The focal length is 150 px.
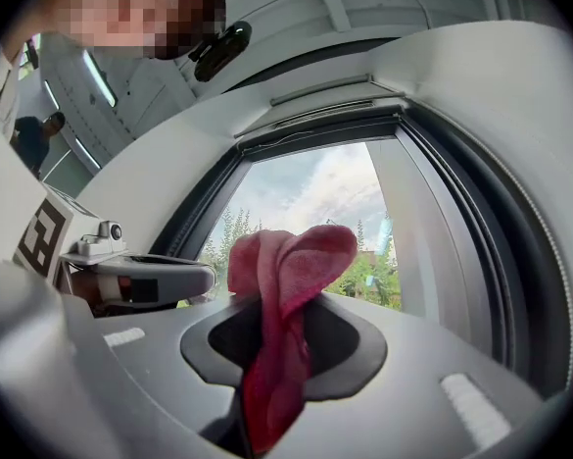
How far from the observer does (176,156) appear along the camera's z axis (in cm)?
39.0

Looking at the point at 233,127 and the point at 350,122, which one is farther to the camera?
the point at 233,127

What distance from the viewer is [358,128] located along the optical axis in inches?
16.75

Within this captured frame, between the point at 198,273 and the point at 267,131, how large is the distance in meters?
0.626

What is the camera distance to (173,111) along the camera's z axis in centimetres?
133.3

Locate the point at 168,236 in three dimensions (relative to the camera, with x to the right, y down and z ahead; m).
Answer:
(-0.342, 0.026, 0.369)

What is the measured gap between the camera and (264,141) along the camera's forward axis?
0.564 metres

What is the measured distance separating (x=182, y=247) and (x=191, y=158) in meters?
0.310

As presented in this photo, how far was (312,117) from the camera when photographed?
0.469 metres

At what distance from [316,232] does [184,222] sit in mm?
453

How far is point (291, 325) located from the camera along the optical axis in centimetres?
9.2

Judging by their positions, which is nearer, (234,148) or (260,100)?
(234,148)

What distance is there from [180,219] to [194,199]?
8.2cm

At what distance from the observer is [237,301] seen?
0.081 metres

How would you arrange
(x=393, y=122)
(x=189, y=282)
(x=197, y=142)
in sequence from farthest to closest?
(x=197, y=142) > (x=393, y=122) > (x=189, y=282)

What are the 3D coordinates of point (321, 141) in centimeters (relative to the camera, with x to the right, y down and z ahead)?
(13.9, -34.5, 51.9)

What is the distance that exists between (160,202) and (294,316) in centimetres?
47.8

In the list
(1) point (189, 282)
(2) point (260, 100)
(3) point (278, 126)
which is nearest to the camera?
(1) point (189, 282)

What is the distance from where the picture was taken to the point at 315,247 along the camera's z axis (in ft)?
0.314

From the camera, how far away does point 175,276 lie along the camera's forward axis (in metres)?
0.103

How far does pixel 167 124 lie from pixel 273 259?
0.572 metres

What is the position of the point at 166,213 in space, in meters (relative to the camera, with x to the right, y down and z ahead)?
(-0.361, -0.043, 0.374)

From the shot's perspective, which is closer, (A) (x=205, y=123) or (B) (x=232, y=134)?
(A) (x=205, y=123)
